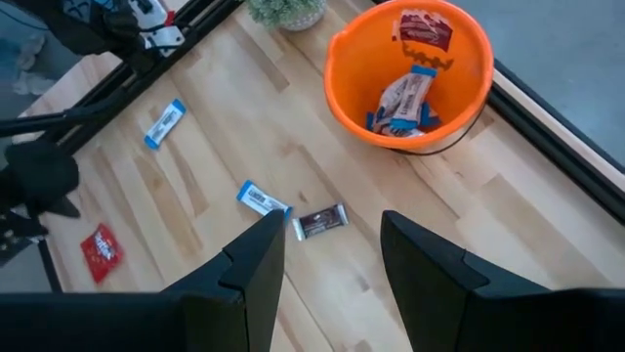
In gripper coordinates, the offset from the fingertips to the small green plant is 3 inches left, 4 inches up and 16 inches forward.
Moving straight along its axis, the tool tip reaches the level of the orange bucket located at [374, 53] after 13 inches.
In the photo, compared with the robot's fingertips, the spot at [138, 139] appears higher.
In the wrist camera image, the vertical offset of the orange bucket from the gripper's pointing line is 2 inches up.
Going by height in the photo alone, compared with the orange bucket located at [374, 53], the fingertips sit lower.
